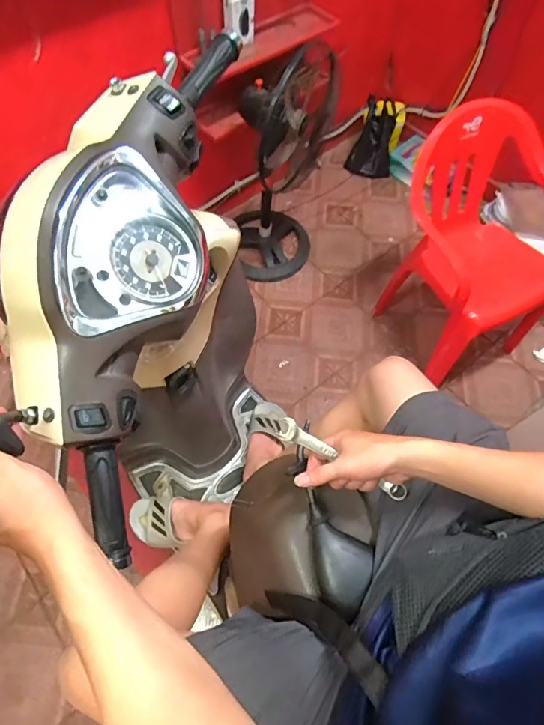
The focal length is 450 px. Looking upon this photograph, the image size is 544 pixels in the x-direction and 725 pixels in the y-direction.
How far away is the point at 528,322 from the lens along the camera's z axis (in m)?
1.599

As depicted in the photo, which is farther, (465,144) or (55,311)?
(465,144)

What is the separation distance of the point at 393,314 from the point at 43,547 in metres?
1.712

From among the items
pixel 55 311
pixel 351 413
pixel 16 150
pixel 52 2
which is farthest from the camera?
pixel 16 150

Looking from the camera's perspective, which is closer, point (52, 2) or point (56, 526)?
point (56, 526)

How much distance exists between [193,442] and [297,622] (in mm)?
544

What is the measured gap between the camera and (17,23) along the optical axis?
1.211 meters

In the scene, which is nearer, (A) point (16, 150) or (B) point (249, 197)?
(A) point (16, 150)

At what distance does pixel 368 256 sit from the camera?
1.997 meters

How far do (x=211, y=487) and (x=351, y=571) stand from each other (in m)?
0.599

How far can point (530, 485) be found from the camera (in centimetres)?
42.1

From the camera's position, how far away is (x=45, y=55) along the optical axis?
4.235 ft

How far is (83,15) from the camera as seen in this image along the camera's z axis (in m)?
1.289

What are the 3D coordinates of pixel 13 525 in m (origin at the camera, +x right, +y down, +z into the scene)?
(-0.194, 0.122, 0.334)

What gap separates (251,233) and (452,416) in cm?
149.3

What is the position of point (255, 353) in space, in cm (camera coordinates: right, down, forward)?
(-6.0, -3.5, 166.8)

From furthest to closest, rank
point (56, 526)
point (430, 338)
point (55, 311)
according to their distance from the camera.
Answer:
point (430, 338), point (55, 311), point (56, 526)

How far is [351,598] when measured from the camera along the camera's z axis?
0.529 m

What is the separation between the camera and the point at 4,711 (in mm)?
1214

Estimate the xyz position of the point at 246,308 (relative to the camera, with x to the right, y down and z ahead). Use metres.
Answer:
(-0.055, -0.119, 0.976)

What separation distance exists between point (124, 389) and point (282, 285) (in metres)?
1.495

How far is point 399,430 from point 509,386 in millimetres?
1274

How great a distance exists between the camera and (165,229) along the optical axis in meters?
0.511
